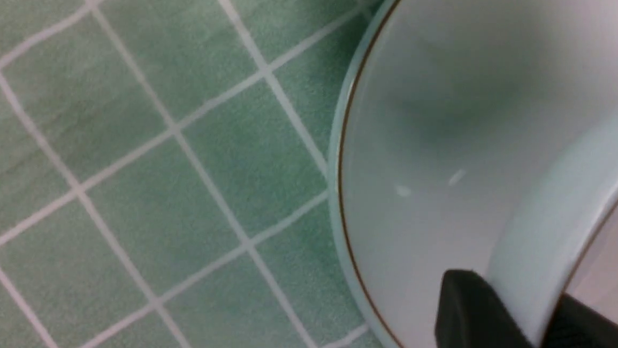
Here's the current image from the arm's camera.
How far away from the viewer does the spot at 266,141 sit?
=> Its depth is about 17.2 cm.
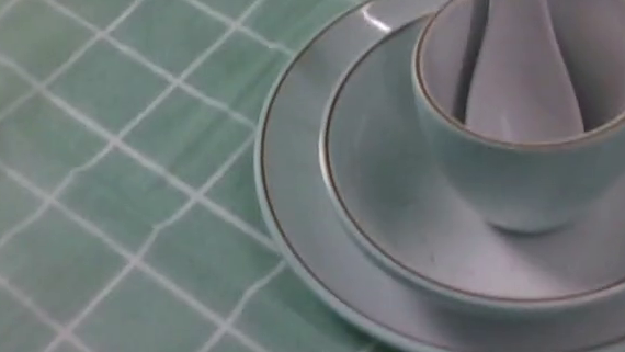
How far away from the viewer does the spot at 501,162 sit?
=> Its depth is about 30.7 cm.
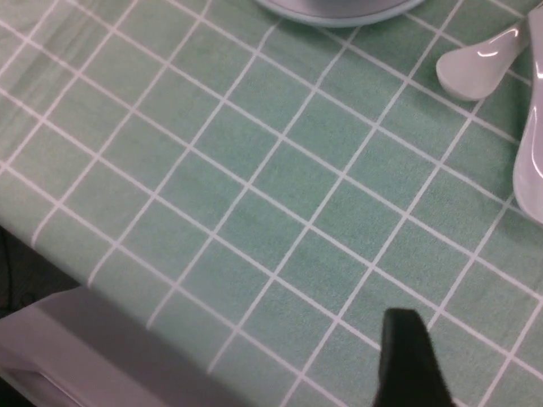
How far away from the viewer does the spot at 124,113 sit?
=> Its depth is about 35.4 cm.
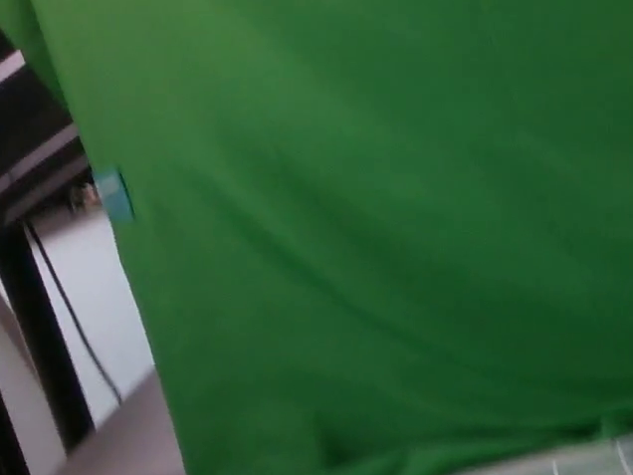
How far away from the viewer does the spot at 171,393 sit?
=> Its depth is about 69.8 cm.
